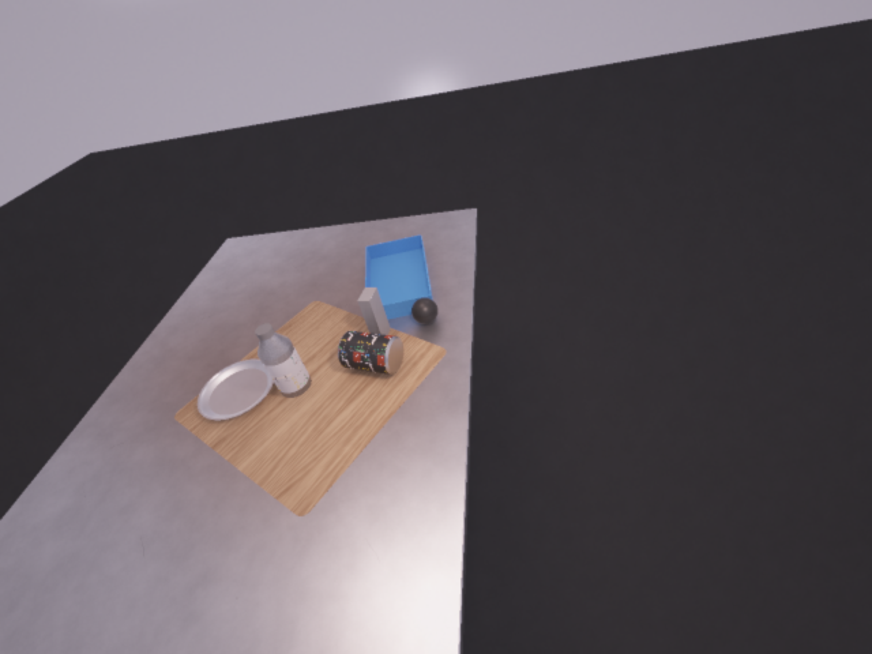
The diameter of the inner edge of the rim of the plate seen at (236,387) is 0.150 metres.
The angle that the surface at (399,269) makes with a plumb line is 90°.
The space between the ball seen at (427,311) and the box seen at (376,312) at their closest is 0.053 metres.
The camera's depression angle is 41°.
